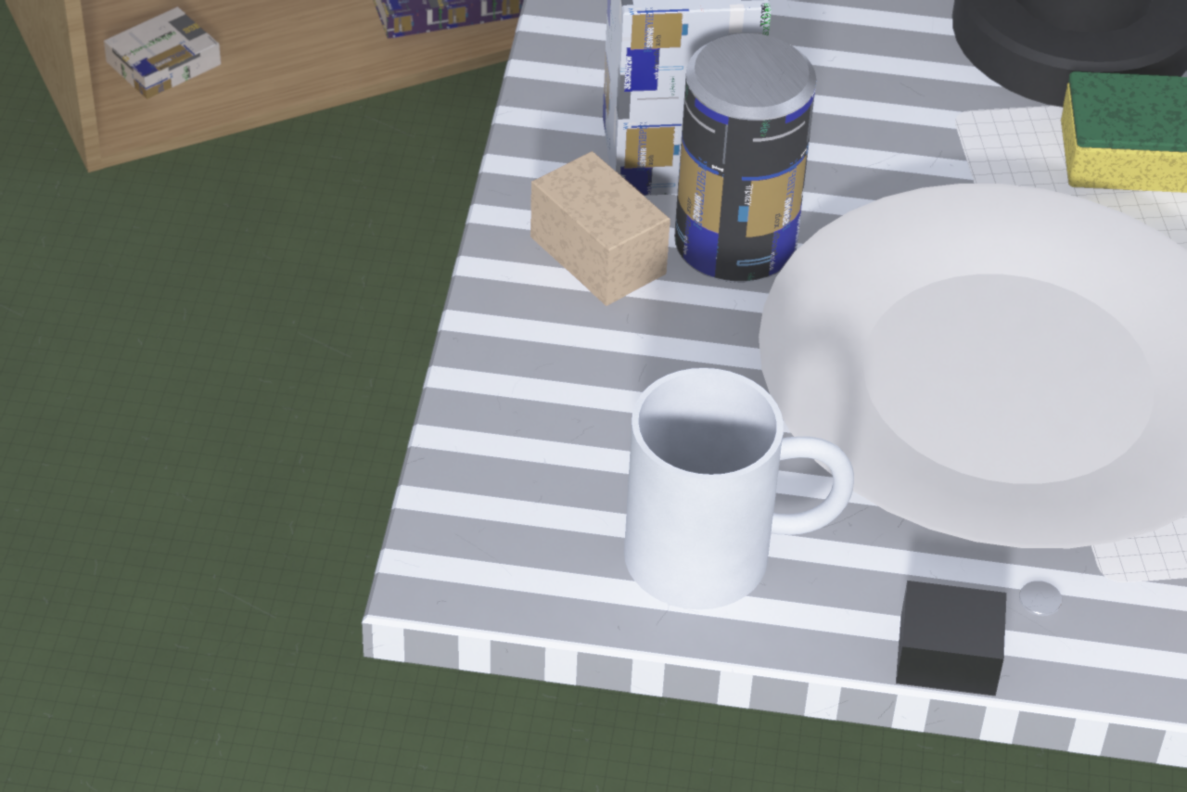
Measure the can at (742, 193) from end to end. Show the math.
True span: about 13.3 cm
Edge pixels: (736, 282), (754, 33)
Span in the image = sqrt((754 - 736)^2 + (282 - 33)^2) = 250 px
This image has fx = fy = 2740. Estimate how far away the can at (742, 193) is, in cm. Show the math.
Depth = focal length * true span / span in the image = 2740 * 13.3 / 250 = 145.8 cm
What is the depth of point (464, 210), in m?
2.48
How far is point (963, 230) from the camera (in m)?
1.47
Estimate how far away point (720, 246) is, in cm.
143.0
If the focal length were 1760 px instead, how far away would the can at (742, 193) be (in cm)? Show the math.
Depth = focal length * true span / span in the image = 1760 * 13.3 / 250 = 93.6 cm
